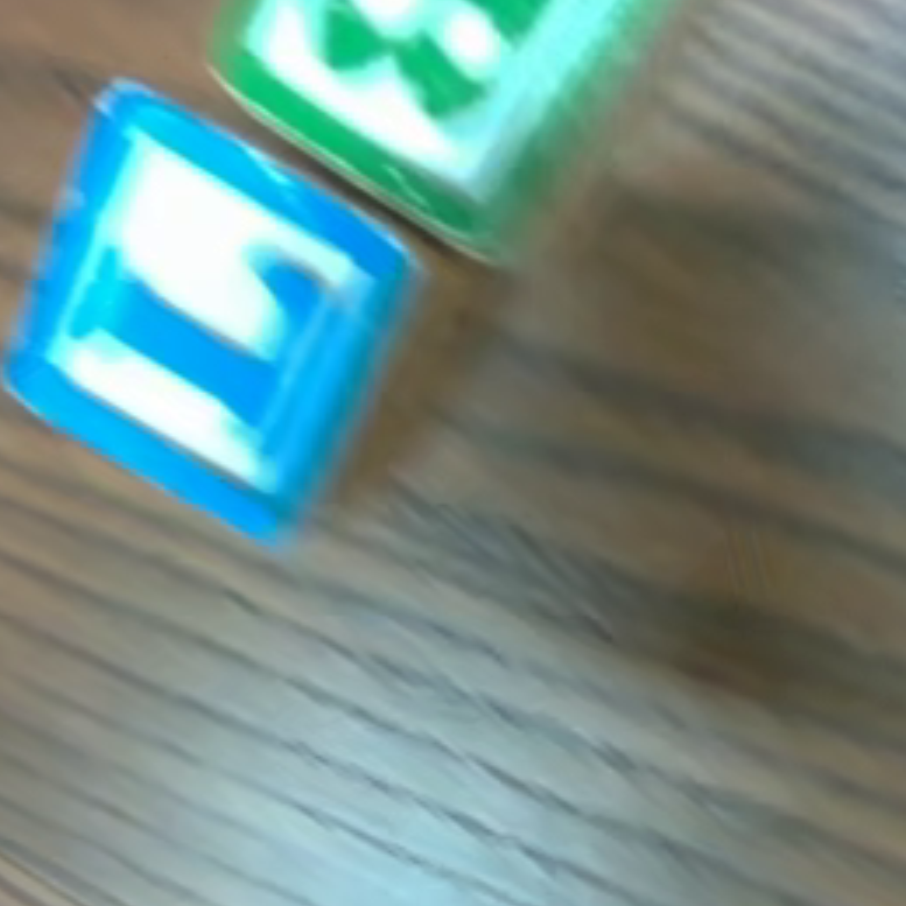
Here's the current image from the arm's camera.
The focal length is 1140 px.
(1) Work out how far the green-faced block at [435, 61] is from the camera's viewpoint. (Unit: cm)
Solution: approx. 8.9 centimeters
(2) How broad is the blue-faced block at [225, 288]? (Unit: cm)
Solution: approx. 3.1 centimeters
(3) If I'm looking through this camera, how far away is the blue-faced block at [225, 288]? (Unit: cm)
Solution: approx. 9.7 centimeters
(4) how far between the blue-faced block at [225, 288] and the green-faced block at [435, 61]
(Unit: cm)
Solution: approx. 2.6 centimeters
